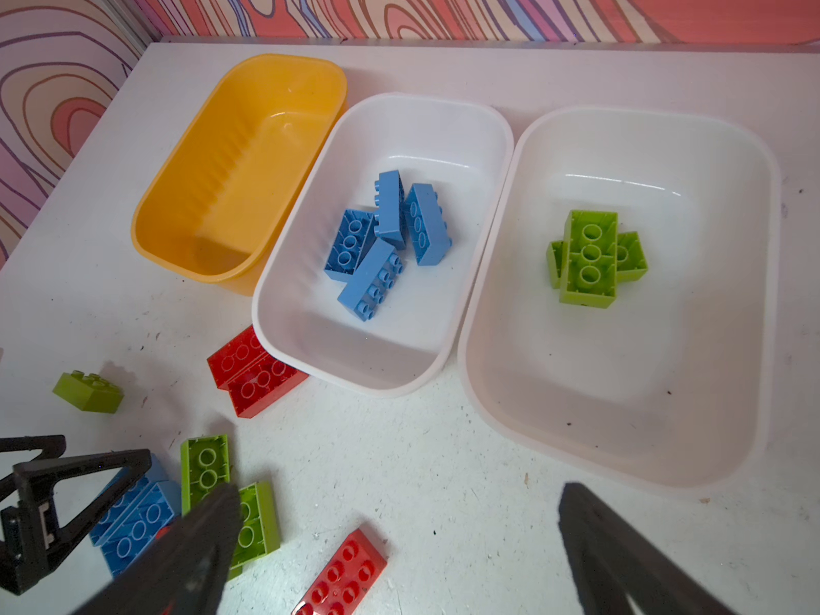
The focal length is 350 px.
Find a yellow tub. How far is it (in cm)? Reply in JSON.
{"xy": [221, 195], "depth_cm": 40.9}
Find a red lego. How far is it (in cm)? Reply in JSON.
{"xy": [348, 560], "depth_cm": 23.8}
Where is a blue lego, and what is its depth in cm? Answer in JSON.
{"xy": [368, 287], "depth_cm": 29.1}
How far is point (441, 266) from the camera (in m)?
0.316
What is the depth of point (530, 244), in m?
0.303
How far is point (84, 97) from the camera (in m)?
0.556
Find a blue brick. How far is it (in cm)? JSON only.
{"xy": [389, 229], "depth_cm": 30.5}
